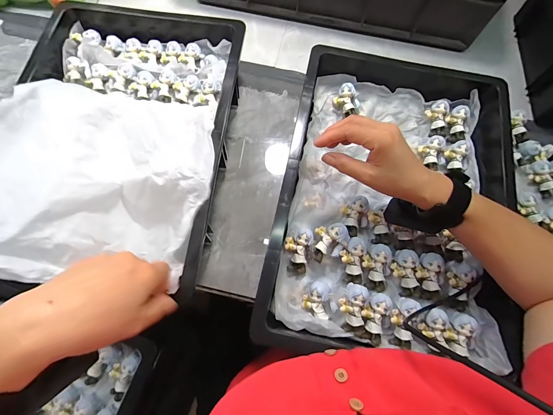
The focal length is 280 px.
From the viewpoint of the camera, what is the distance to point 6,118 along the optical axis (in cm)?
33.3

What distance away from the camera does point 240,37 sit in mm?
437

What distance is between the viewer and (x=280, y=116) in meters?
0.50

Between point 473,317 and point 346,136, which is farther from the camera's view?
point 473,317

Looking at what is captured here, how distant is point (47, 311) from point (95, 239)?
156mm

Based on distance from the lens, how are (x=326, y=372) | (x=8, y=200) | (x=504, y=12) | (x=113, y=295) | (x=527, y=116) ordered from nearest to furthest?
(x=113, y=295), (x=326, y=372), (x=8, y=200), (x=527, y=116), (x=504, y=12)

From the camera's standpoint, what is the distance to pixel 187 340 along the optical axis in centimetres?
57.9

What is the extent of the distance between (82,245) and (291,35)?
0.51 m

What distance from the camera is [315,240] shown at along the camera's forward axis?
1.302ft

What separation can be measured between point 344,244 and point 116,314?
0.27m

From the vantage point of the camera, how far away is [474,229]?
11.69 inches

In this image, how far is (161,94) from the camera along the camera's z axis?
446 mm

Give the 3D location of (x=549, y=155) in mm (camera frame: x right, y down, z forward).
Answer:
(394, -76, 411)

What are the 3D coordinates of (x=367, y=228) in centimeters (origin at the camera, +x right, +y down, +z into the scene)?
(13.2, 3.0, 41.3)

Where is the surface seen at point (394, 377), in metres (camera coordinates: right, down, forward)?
(0.105, 0.151, 0.252)

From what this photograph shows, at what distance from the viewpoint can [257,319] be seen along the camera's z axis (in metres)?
0.31

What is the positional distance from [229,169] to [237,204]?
6.1cm

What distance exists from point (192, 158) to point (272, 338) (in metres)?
0.22

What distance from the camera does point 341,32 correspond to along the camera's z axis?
1.799 ft

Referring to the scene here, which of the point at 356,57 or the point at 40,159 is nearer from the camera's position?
the point at 40,159

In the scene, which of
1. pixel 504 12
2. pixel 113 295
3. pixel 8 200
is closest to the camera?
pixel 113 295

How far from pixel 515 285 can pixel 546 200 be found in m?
0.20

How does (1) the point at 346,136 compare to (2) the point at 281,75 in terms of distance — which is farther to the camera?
(2) the point at 281,75
